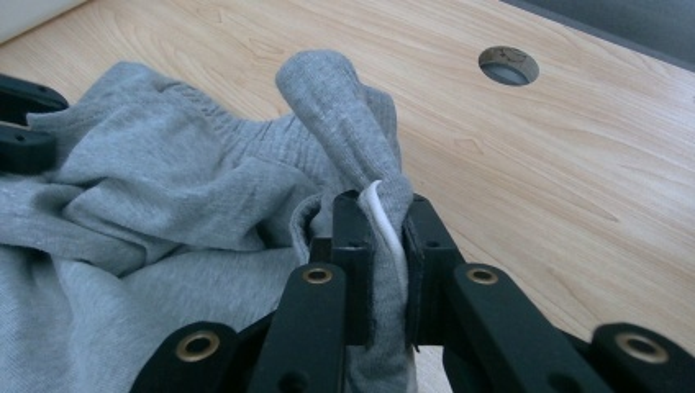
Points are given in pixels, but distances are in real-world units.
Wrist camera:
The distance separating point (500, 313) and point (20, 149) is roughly 18 centimetres.
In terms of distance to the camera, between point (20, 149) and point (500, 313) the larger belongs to point (20, 149).
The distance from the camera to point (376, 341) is 9 centimetres.
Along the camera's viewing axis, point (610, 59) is 30 centimetres out.
